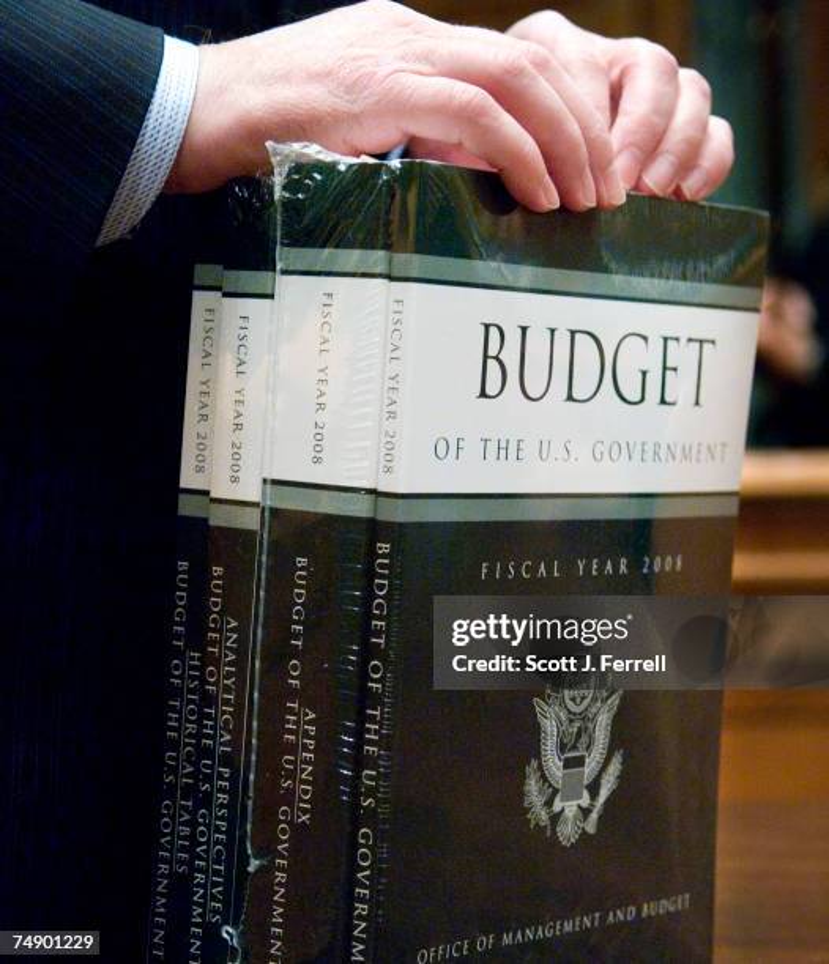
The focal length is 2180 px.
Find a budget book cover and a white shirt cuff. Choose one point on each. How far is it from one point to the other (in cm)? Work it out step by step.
Budget book cover: at (546, 503), depth ≈ 74.8 cm
White shirt cuff: at (155, 140), depth ≈ 72.3 cm
Offset across the image ≈ 17.8 cm
Depth offset = 74.8 - 72.3 = 2.5 cm
Total distance = sqrt(offset across the image^2 + depth offset^2) = sqrt(17.8^2 + 2.5^2) = 18.0 cm
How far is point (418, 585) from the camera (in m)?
0.70
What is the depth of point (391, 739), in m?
0.70
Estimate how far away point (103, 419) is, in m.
0.79
